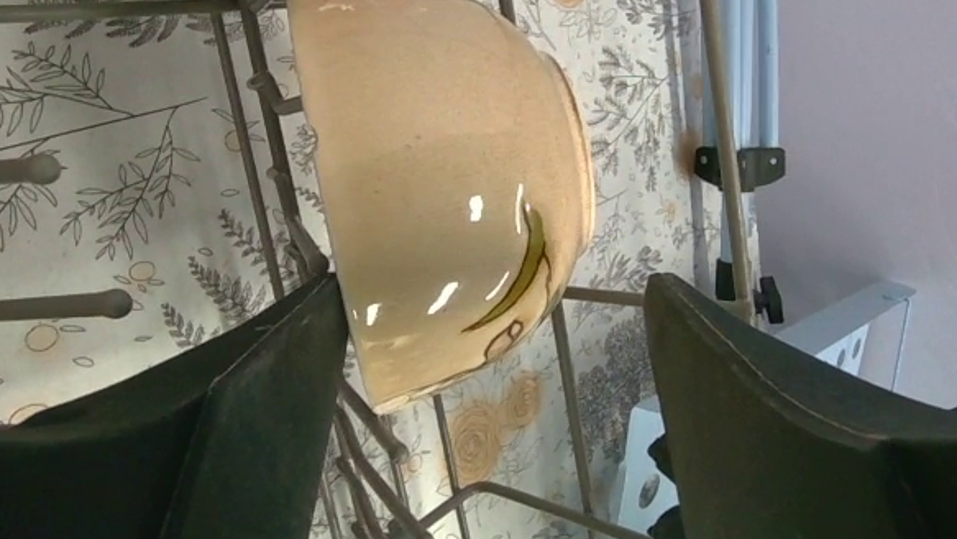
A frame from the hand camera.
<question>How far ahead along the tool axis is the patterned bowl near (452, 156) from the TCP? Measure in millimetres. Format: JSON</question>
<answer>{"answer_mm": 17}</answer>
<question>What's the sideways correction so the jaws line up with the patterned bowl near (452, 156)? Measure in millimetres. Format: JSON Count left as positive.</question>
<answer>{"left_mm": 10}</answer>
